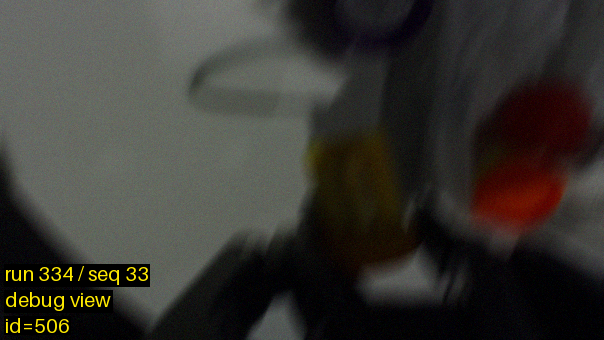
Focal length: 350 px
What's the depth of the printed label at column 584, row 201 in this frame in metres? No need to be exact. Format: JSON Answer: {"result_m": 0.23}
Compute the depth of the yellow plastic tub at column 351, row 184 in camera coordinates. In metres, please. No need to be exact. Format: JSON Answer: {"result_m": 0.15}
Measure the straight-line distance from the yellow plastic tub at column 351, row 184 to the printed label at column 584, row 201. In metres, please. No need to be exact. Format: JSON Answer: {"result_m": 0.19}
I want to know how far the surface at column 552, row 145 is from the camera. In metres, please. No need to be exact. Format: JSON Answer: {"result_m": 0.21}
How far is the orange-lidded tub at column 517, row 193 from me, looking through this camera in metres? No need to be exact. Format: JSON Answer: {"result_m": 0.21}
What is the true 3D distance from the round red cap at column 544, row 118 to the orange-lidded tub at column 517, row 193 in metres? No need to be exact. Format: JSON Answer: {"result_m": 0.05}
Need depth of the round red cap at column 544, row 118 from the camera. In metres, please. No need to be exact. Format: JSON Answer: {"result_m": 0.21}
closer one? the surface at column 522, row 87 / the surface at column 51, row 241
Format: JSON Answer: {"result": "surface at column 522, row 87"}
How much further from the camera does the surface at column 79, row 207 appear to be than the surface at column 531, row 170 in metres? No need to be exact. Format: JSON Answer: {"result_m": 0.10}
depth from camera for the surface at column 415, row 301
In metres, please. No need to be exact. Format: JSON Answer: {"result_m": 0.09}
